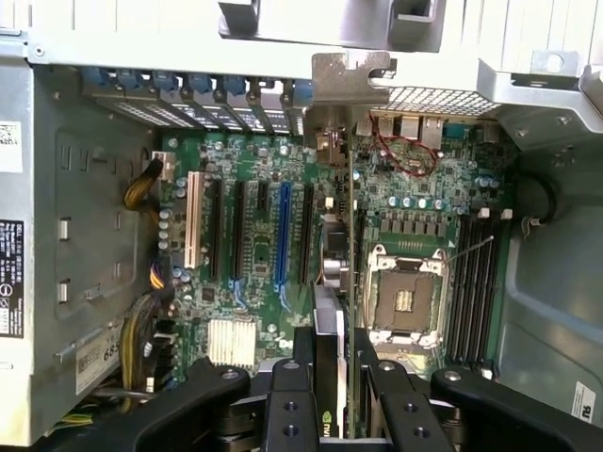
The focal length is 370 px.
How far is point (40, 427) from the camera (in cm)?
21.4
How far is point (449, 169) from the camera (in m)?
0.331
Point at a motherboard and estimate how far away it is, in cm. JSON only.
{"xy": [254, 202], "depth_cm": 33.7}
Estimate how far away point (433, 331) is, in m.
0.344
